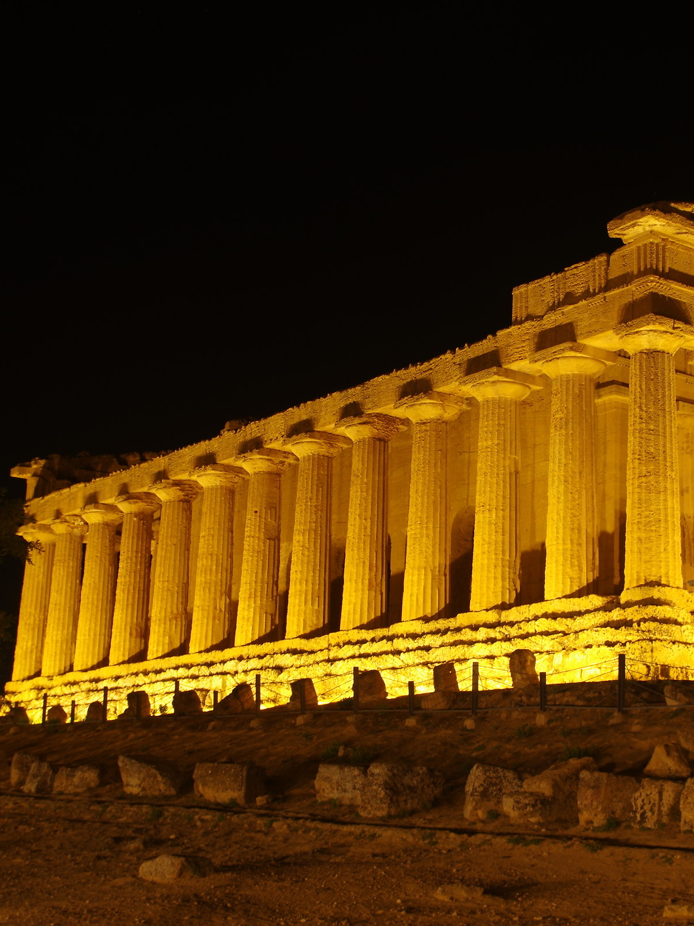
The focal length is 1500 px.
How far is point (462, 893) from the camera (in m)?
12.038
